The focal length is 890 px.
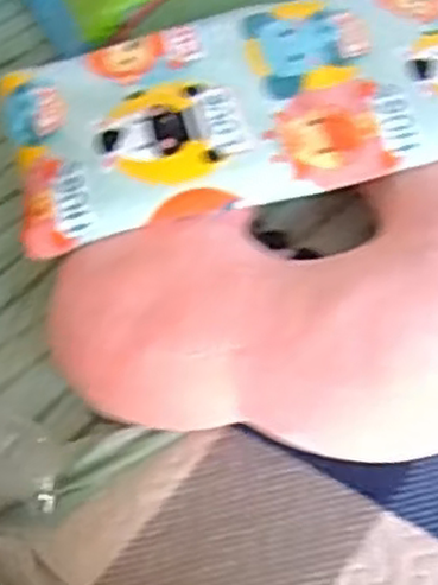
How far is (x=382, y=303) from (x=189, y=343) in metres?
0.16

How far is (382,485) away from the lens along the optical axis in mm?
700

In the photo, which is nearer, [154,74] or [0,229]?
[154,74]

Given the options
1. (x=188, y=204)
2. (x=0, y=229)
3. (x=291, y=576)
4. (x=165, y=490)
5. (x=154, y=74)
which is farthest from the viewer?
(x=0, y=229)

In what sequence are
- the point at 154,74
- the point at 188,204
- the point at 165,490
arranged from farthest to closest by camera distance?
1. the point at 154,74
2. the point at 188,204
3. the point at 165,490

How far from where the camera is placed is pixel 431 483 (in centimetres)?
69.1

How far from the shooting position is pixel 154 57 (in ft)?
3.02

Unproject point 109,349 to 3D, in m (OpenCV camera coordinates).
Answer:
(-0.090, 0.048, 0.752)

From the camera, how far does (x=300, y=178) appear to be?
2.712ft

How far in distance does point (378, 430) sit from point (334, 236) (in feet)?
0.96

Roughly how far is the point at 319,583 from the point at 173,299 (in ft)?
0.81

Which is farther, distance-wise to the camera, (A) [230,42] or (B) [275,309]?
(A) [230,42]

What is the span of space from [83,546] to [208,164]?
354mm

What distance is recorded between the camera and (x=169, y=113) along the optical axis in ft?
2.84

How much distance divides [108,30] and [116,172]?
1.079 ft

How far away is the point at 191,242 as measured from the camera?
0.76 meters

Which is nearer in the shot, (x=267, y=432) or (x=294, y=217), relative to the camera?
(x=267, y=432)

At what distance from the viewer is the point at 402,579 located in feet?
2.11

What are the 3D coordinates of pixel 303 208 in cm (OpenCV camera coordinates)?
(8.8, -8.8, 93.0)

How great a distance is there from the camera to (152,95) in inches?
34.72

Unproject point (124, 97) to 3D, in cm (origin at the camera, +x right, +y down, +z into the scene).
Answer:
(-9.2, -19.0, 88.6)

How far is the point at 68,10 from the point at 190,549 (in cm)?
79.5

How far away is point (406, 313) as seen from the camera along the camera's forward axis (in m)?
0.67
